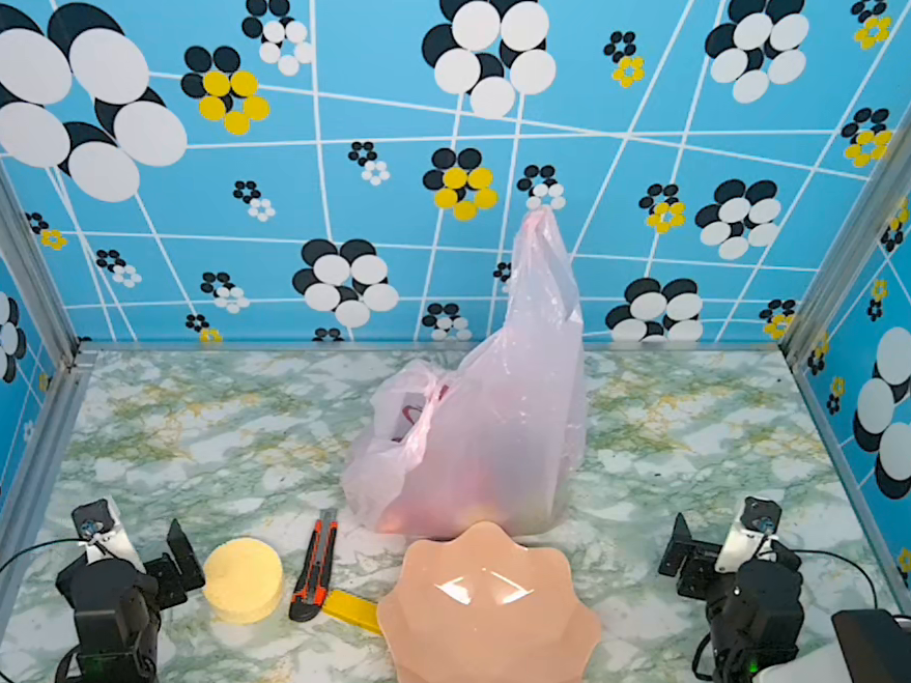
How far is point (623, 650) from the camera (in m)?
0.92
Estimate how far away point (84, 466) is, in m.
1.09
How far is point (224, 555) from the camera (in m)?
0.97
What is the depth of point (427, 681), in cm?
86.0
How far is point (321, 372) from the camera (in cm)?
120.3
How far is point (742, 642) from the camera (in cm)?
74.4
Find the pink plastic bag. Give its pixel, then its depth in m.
(486, 438), 0.901 m
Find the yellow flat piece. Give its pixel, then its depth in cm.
(346, 607), 93.8 cm
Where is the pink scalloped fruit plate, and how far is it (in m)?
(484, 628), 0.927 m
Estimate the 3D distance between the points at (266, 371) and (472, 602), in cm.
49.4
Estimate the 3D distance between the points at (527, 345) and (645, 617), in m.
0.37
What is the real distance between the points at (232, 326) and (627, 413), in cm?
63.5
